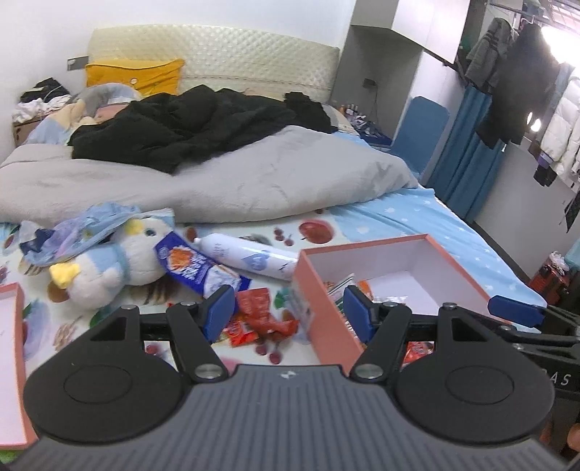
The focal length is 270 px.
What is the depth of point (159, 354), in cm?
34.6
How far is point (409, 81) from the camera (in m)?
1.68
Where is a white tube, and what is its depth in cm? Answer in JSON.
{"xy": [242, 254], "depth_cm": 50.5}
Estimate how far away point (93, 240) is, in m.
0.36
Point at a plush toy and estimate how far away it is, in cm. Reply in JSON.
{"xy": [93, 277], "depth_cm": 33.1}
